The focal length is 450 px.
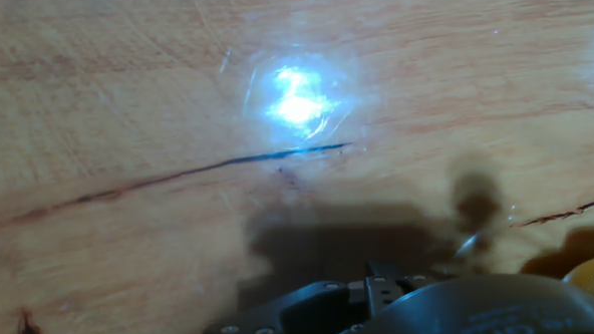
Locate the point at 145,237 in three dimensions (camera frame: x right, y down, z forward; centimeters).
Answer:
(-8.1, 3.8, 24.6)

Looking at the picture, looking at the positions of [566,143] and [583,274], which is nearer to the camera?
[583,274]

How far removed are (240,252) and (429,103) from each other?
0.132 metres

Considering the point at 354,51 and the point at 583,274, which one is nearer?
the point at 583,274

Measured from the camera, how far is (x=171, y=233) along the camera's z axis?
247 millimetres

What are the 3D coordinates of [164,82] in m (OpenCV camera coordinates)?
(-0.071, -0.045, 0.246)

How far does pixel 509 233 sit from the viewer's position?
25.0cm

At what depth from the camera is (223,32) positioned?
24.6 centimetres

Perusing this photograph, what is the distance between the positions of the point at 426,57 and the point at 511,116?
0.057 m

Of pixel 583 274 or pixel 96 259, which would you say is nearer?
pixel 583 274

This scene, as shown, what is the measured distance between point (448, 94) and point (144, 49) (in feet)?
0.544

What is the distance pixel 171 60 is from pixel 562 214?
0.231 m

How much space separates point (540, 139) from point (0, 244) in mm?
298

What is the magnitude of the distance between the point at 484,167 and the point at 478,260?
0.170 feet

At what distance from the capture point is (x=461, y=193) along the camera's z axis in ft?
0.819

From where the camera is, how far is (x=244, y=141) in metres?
0.247

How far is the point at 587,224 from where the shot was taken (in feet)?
0.824

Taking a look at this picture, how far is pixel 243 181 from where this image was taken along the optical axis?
0.247 meters

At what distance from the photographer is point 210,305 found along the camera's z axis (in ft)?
0.811

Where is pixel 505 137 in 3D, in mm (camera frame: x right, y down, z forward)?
(115, -16, 250)

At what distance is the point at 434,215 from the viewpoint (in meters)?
0.249
